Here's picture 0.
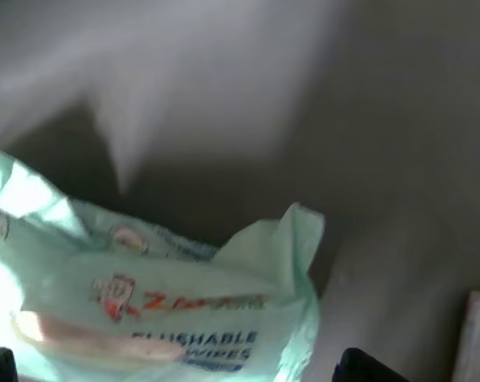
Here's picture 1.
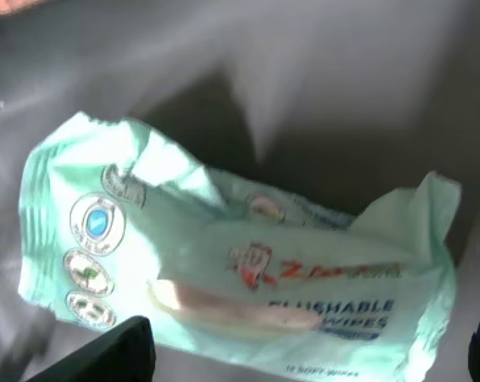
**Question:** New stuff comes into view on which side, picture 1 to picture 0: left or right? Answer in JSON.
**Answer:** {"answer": "right"}

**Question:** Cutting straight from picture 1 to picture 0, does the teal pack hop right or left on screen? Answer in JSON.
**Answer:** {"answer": "left"}

